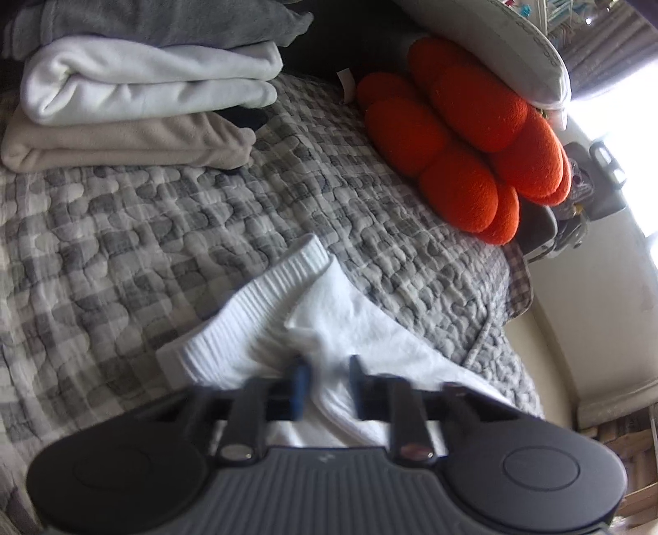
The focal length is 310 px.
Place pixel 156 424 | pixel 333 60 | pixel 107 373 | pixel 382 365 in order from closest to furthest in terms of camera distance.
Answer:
1. pixel 156 424
2. pixel 107 373
3. pixel 382 365
4. pixel 333 60

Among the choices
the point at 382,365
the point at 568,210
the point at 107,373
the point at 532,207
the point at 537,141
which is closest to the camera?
the point at 107,373

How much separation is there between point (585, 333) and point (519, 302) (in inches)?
70.70

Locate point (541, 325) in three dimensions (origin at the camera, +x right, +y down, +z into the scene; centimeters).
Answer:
(157.1, 26.2, 182.2)

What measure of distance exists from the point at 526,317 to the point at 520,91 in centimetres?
185.2

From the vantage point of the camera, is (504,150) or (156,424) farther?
(504,150)

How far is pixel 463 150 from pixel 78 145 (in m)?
0.419

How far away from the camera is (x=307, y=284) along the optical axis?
0.554ft

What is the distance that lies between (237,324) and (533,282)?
2248mm

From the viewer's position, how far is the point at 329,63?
1.262 ft

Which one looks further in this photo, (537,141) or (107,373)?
(537,141)

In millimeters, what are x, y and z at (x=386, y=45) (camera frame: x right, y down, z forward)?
(104, -416, 395)

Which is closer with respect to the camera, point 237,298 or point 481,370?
point 237,298

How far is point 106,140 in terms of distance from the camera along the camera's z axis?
13.4cm

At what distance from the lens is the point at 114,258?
136mm

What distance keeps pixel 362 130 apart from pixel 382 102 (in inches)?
2.07

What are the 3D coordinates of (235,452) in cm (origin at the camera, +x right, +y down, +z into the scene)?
(-2.0, 3.7, 6.0)

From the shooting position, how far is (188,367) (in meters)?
0.112

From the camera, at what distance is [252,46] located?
152 millimetres

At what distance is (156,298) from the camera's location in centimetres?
14.3

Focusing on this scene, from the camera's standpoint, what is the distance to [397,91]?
372 mm

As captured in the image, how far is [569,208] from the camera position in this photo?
106.3 centimetres

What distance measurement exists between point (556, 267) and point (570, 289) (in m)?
0.196
